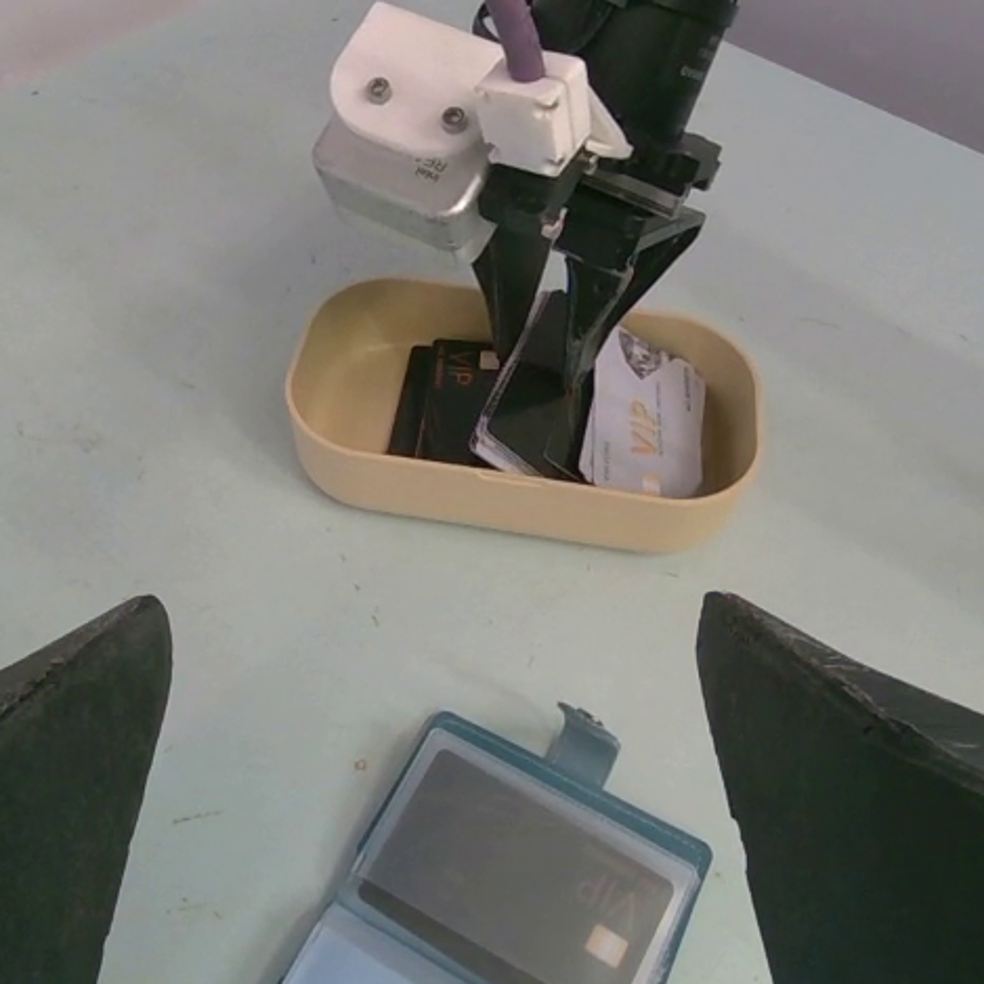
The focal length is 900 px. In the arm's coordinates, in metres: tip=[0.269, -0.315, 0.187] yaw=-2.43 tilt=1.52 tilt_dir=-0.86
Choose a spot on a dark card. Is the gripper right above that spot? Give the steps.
Dark card: pixel (496, 880)
Spot straight below the gripper: (420, 881)
Gap right in the image ≈ 0.023 m
Gap up in the image ≈ 0.000 m
Image right, in the arm's axes = (cos(yaw), sin(yaw)) = (cos(-2.43), sin(-2.43)) = (-0.757, -0.653)
Image up, in the arm's axes = (-sin(yaw), cos(yaw)) = (0.653, -0.757)
Move = gap right · image right + gap up · image up = 0.023 · (-0.757, -0.653) + 0.000 · (0.653, -0.757) = (-0.017, -0.015) m
Target = tip + move = (0.269, -0.315) + (-0.017, -0.015) = (0.252, -0.330) m
Length of the move = √((-0.017)² + (-0.015)²) = 0.023 m
Lined up (within 0.02 m)? 0.023 ≥ 0.02, so no
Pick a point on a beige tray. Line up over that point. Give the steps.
Beige tray: pixel (384, 315)
Spot straight below the gripper: (420, 881)
Gap right in the image ≈ -0.019 m
Gap up in the image ≈ 0.238 m
Image right, in the arm's axes = (cos(yaw), sin(yaw)) = (cos(-2.43), sin(-2.43)) = (-0.757, -0.653)
Image up, in the arm's axes = (-sin(yaw), cos(yaw)) = (0.653, -0.757)
Move = gap right · image right + gap up · image up = -0.019 · (-0.757, -0.653) + 0.238 · (0.653, -0.757) = (0.170, -0.168) m
Target = tip + move = (0.269, -0.315) + (0.170, -0.168) = (0.439, -0.483) m
Length of the move = √(0.170² + (-0.168)²) = 0.239 m
Lined up to begin with (within 0.02 m)? 0.239 ≥ 0.02, so no
